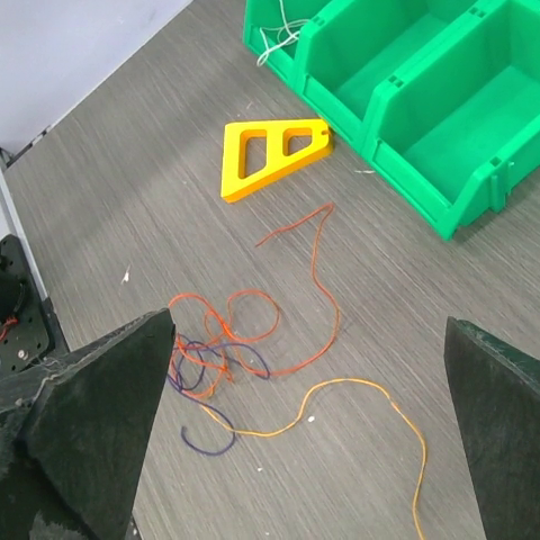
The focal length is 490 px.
The Euclidean distance from the gripper fingertips to the green compartment tray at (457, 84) is 37.1 cm.
